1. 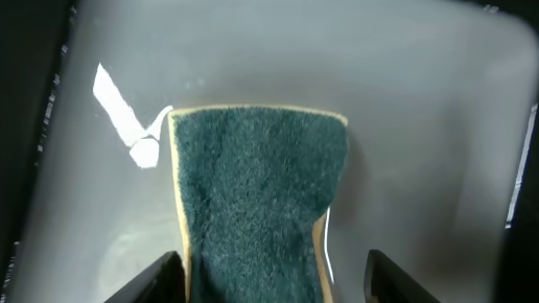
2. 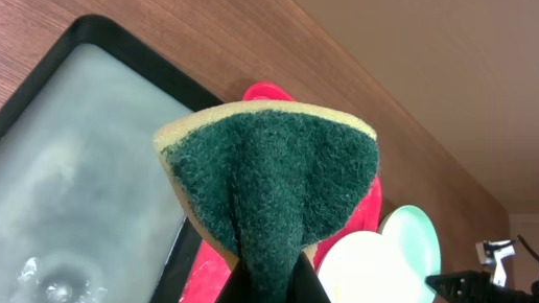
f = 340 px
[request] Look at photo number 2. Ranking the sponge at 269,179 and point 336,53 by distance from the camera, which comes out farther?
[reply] point 336,53
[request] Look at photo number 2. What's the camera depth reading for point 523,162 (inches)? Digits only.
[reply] 30.1
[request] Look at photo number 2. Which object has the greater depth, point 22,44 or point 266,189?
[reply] point 22,44
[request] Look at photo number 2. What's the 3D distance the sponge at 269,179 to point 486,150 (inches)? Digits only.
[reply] 33.1
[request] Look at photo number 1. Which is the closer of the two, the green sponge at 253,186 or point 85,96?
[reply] green sponge at 253,186
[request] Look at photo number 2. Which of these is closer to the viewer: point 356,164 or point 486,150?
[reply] point 356,164
